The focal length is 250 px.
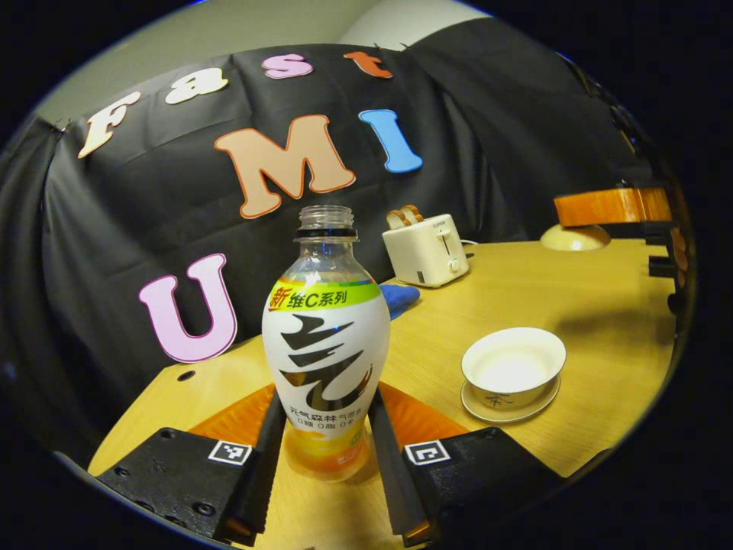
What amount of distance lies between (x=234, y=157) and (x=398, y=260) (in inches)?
21.69

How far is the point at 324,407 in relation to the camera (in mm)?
93

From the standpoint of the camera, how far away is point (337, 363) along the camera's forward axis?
0.292 feet

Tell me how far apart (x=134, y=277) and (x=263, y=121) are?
2.137ft

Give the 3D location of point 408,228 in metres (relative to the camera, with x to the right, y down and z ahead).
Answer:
(0.093, -0.114, 0.514)

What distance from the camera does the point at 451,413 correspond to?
174 millimetres

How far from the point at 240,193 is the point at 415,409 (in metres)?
0.665

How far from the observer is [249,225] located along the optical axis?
0.577 metres

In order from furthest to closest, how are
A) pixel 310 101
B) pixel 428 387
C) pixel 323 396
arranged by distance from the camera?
pixel 310 101 > pixel 428 387 > pixel 323 396

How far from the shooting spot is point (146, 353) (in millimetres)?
441

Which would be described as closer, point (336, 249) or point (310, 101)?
point (336, 249)

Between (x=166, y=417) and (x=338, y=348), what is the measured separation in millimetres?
416

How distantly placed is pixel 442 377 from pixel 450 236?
0.358m

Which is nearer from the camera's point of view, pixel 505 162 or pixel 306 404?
pixel 306 404

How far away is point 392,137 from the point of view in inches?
27.92

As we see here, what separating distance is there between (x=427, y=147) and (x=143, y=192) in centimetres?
93.6

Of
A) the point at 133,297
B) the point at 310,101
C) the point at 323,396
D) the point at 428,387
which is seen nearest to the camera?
the point at 323,396

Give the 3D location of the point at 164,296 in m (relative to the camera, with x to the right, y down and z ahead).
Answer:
(-0.525, 0.061, 0.478)

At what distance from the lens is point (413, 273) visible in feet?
1.854

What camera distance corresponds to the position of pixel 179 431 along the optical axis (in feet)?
0.174

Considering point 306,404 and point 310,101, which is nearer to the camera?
point 306,404

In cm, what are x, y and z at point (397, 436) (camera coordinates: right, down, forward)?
(1.6, 7.6, 8.1)

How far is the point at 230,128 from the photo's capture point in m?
0.522
